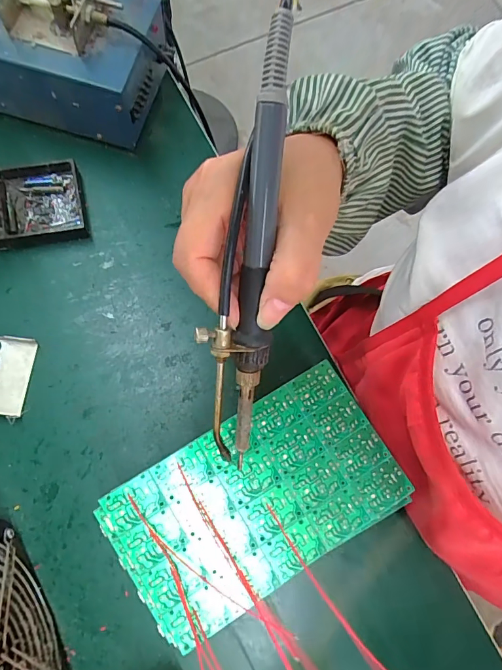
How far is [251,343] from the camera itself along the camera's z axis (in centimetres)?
20.3

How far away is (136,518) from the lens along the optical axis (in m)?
0.23

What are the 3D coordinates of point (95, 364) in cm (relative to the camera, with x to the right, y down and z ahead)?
(-14.0, 2.8, 35.2)

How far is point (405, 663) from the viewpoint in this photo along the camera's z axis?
0.997ft

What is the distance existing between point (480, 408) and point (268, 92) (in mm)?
198

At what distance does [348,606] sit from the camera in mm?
307

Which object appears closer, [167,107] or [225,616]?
[225,616]

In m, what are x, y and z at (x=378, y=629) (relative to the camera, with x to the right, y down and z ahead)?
(0.102, 0.239, 0.307)

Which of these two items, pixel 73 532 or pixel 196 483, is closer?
pixel 196 483

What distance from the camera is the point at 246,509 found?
246mm

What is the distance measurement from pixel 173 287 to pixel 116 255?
6.4cm

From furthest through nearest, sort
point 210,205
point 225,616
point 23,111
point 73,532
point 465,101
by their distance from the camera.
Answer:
point 23,111, point 73,532, point 465,101, point 225,616, point 210,205

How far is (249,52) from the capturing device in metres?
1.70

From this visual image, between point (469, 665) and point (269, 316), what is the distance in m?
0.34

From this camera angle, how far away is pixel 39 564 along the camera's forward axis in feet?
0.96

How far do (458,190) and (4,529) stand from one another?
1.294ft

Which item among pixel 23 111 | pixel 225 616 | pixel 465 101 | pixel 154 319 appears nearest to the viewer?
pixel 225 616

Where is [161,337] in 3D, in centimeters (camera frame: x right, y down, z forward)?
(-8.3, 0.4, 36.4)

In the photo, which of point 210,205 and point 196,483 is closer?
point 210,205

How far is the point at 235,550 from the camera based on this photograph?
23.8 cm

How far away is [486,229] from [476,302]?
0.04m

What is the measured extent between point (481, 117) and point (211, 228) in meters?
0.20

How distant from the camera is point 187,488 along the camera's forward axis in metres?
0.24
